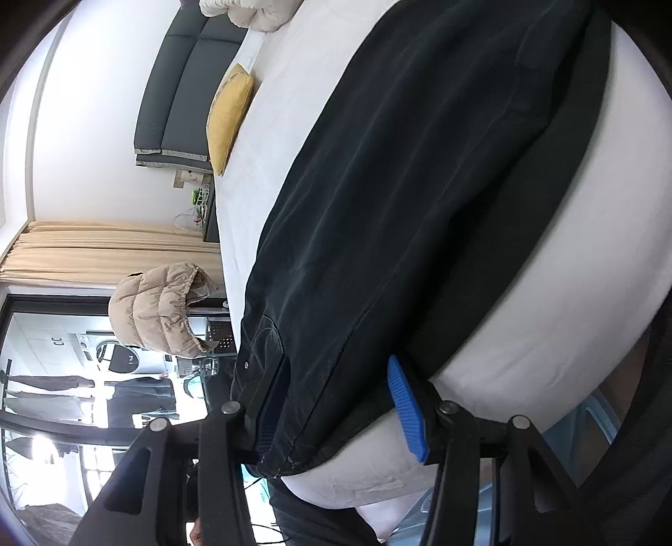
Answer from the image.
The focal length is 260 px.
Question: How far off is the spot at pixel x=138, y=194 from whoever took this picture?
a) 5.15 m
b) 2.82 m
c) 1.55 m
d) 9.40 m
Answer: c) 1.55 m

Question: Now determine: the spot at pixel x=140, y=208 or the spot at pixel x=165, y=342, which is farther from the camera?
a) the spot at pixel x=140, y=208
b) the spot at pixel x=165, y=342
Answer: a) the spot at pixel x=140, y=208

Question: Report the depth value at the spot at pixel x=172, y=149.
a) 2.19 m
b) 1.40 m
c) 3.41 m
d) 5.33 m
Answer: b) 1.40 m

